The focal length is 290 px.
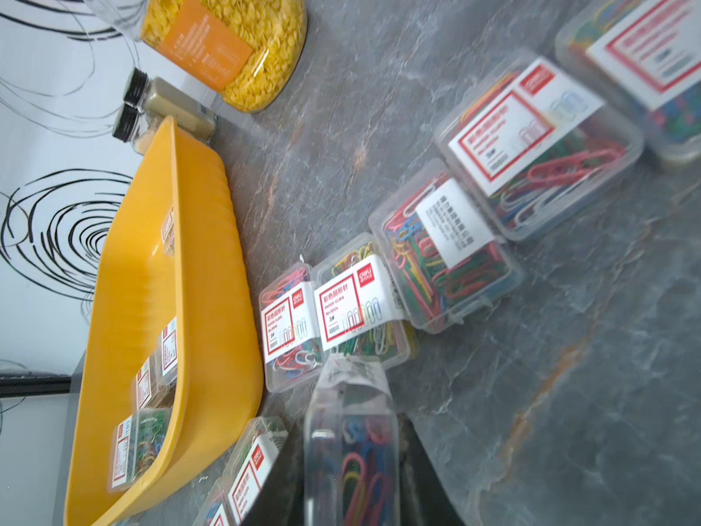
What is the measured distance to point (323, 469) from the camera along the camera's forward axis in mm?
66

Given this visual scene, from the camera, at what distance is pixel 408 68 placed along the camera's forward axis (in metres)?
0.206

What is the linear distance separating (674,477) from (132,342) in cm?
48.4

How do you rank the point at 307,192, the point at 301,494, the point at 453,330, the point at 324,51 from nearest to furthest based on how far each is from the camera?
the point at 301,494
the point at 453,330
the point at 307,192
the point at 324,51

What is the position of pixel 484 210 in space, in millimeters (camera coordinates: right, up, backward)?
(58, 21, -127)

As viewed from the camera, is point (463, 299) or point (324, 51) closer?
point (463, 299)

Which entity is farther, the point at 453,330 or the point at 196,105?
the point at 196,105

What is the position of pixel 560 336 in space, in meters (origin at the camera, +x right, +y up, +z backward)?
(0.085, -0.028, -0.119)

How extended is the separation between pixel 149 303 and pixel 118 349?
0.230ft

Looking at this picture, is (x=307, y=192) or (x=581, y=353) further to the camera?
(x=307, y=192)

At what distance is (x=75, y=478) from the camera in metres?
0.283

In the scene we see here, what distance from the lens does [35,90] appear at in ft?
1.374

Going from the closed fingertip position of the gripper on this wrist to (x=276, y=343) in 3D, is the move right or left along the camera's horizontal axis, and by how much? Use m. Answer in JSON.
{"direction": "left", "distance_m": 0.050}

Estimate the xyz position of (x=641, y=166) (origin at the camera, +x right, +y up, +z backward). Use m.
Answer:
(0.113, 0.035, -0.113)

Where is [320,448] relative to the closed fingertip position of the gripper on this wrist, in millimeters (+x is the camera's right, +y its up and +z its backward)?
(-8, 11, 28)

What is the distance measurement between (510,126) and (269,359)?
0.182 metres

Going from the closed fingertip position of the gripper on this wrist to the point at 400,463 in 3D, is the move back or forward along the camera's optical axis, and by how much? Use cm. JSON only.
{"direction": "back", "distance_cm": 2.1}

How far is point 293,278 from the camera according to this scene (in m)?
0.202

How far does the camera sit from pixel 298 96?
29.8 cm

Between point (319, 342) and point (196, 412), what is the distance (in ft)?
0.269

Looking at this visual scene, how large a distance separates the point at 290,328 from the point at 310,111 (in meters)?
0.193

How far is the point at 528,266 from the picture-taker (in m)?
0.132

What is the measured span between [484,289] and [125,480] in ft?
1.000

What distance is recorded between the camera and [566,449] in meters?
0.111

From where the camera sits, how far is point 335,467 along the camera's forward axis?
0.065 m

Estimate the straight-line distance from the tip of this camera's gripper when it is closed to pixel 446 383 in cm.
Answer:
6.8

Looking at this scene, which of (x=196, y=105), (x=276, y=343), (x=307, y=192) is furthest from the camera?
(x=196, y=105)
